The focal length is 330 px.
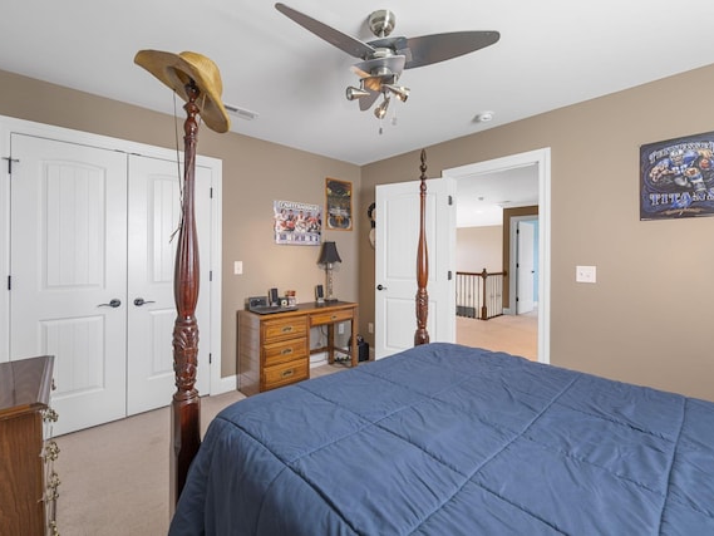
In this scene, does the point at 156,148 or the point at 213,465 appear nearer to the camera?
the point at 213,465

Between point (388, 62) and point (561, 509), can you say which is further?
point (388, 62)

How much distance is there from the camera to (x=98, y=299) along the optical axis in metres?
2.60

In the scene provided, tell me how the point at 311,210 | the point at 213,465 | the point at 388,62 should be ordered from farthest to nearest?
the point at 311,210 > the point at 388,62 > the point at 213,465

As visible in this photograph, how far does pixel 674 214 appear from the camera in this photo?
210 centimetres

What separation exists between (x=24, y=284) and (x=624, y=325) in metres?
4.14

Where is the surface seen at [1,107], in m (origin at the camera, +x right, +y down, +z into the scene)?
(-2.27, -1.03, 2.25)

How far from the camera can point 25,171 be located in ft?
7.62

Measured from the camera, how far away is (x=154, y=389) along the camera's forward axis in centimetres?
284

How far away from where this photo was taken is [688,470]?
78 cm

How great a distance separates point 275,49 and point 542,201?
2250mm

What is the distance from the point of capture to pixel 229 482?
3.09ft

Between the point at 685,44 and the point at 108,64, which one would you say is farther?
the point at 108,64

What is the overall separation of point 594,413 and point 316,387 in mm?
983

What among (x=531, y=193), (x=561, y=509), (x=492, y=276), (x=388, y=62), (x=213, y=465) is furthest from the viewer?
(x=492, y=276)

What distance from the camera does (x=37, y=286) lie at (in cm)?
239

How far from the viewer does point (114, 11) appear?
170 centimetres

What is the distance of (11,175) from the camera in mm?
2279

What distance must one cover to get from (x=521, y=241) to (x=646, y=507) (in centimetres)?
721

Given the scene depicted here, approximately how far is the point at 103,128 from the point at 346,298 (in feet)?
9.13

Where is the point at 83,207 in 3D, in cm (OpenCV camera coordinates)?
(-198, -44, 252)

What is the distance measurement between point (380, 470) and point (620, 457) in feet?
2.06

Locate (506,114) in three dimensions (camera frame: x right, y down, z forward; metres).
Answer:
(1.24, -1.27, 2.72)
